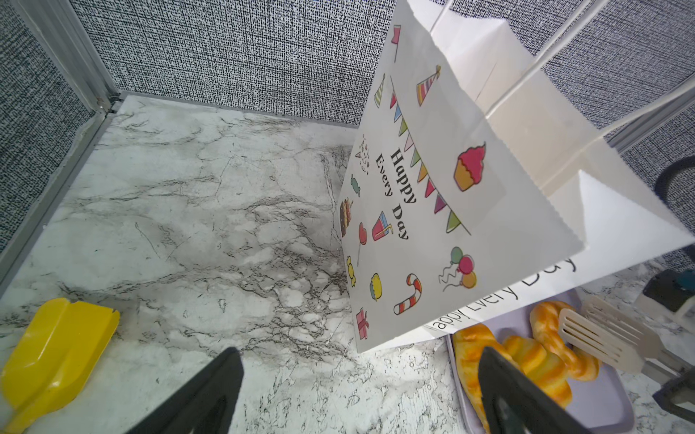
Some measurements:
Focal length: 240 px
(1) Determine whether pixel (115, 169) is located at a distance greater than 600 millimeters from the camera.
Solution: Nope
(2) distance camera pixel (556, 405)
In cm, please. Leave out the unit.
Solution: 5.7
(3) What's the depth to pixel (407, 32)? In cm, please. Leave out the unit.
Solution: 17.8
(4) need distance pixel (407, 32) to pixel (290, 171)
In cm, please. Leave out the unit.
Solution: 29.0
